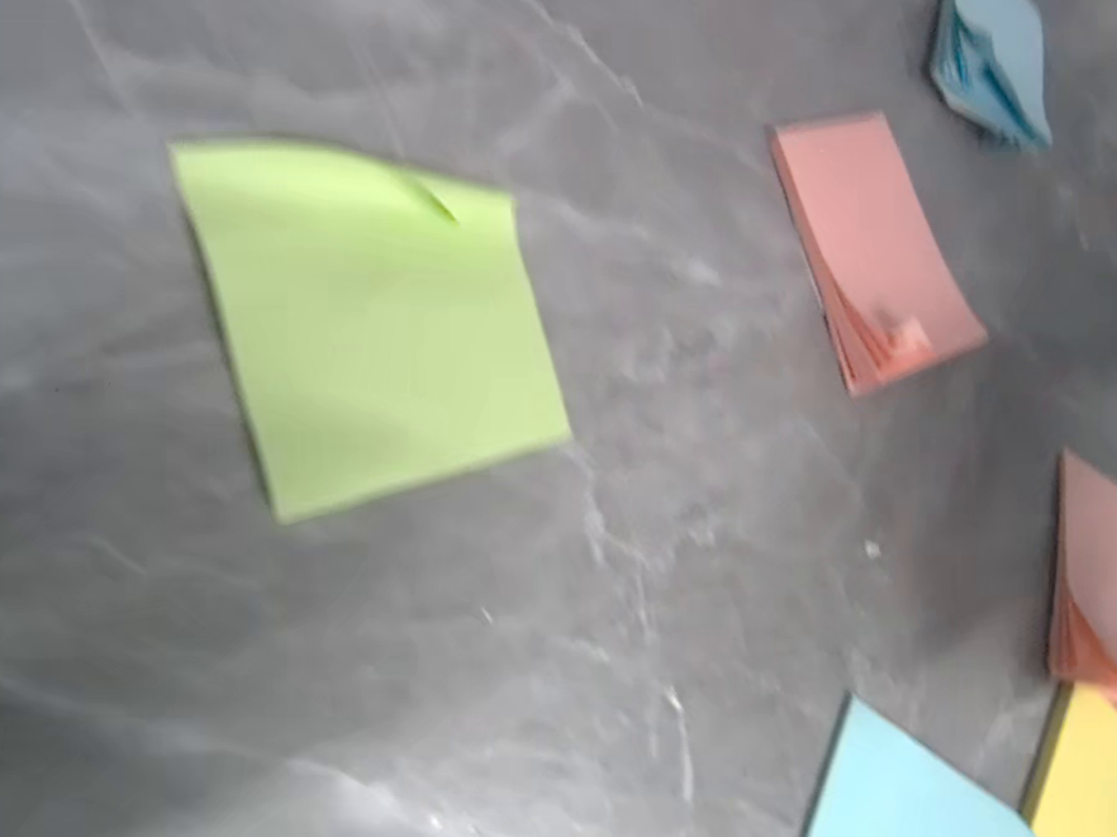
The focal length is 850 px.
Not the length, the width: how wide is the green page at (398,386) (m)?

I'd say 0.072 m.

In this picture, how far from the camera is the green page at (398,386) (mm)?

Looks like 190 mm.

